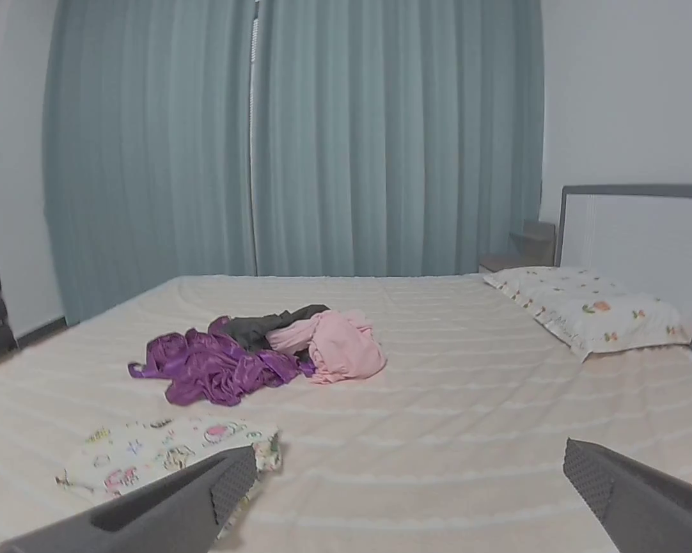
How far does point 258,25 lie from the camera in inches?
62.75

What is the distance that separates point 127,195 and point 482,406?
2.230 metres

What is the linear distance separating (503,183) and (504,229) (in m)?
0.267

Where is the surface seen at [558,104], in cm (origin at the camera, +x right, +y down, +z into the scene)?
(106.7, -91.6, 138.3)

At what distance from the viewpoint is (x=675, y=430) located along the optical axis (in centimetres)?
35.7

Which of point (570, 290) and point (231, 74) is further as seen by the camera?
point (231, 74)

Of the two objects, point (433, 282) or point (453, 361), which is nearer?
point (453, 361)

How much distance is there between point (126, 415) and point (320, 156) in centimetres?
152.3

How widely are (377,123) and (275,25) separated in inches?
31.78

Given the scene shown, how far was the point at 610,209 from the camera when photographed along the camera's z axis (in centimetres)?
100.8

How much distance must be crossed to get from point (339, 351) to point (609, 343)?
0.644m

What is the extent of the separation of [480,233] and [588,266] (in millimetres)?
726

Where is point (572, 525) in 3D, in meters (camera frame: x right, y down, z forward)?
(0.247, 0.288, 0.262)

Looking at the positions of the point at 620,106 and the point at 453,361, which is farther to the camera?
the point at 620,106

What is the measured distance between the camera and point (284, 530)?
324 mm

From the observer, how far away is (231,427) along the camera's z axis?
0.463 meters

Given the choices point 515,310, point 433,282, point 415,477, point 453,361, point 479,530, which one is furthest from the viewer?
point 433,282

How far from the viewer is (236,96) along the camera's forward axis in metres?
1.706

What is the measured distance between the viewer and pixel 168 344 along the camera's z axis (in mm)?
758

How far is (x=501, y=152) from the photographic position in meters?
1.657

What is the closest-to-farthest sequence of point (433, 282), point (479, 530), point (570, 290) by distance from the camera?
point (479, 530), point (570, 290), point (433, 282)

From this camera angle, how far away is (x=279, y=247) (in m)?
1.873

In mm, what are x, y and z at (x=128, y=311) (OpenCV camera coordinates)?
(-825, 125, 1153)
